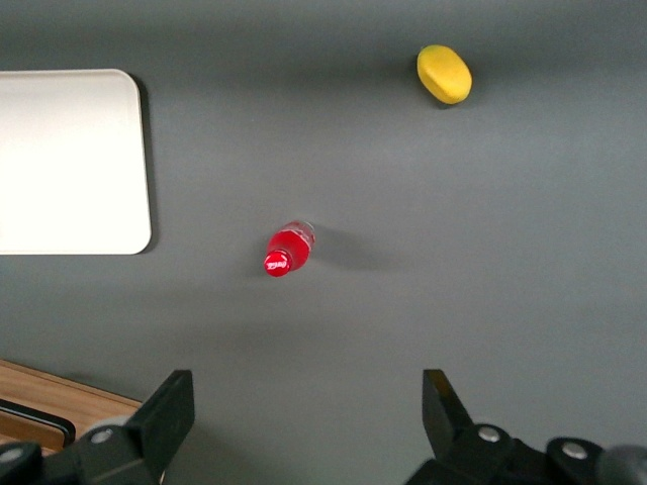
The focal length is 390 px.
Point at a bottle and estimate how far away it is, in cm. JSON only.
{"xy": [290, 247], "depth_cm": 43.6}
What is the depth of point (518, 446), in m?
0.097
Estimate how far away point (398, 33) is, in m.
0.533
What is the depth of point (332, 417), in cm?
62.5
